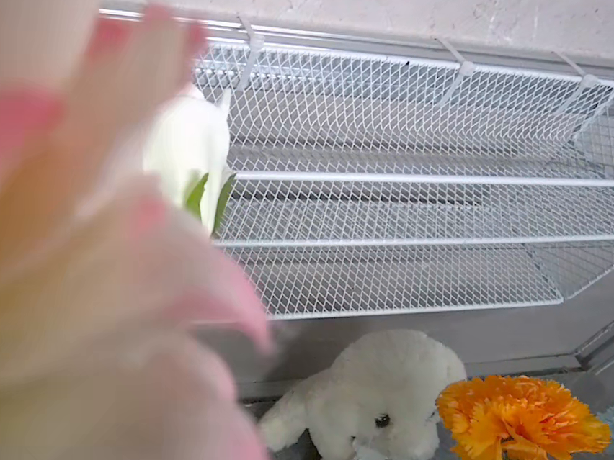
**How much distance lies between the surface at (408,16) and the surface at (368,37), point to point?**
~2.7 cm

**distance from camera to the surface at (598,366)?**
~90.2 cm

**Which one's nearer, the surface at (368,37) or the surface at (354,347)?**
the surface at (368,37)

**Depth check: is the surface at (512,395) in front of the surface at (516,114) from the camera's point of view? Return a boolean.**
true

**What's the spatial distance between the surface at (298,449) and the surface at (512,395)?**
~37.0 cm

